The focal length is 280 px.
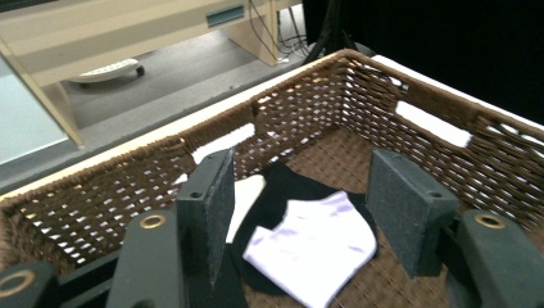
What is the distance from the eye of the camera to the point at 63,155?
1.321 metres

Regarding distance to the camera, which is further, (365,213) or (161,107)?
(161,107)

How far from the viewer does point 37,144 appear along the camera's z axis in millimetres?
1281

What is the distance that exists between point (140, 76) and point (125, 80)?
99 millimetres

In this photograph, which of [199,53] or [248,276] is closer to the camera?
[248,276]

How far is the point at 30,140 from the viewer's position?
4.117 feet

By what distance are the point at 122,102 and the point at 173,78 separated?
34.4cm

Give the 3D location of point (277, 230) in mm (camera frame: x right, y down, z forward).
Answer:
(6, 71, 258)

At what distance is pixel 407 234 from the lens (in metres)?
0.078

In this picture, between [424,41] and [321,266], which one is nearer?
[321,266]

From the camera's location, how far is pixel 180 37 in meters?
1.392

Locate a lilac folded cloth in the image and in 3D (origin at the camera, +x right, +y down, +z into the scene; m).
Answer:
[308, 248], at (0.035, 0.089, 0.261)

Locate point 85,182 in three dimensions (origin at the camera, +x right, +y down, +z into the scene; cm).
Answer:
(-16.0, 2.5, 23.8)

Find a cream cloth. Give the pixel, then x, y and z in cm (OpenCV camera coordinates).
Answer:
(248, 193), at (-2.6, 4.6, 31.9)

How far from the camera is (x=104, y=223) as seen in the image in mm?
270

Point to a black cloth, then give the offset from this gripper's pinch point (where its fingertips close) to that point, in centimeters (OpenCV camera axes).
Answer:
(289, 186), offset (0.9, 2.8, 18.0)

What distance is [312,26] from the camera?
63.06 inches

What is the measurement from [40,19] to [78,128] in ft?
1.947

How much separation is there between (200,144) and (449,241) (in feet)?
0.822

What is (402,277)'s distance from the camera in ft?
0.869
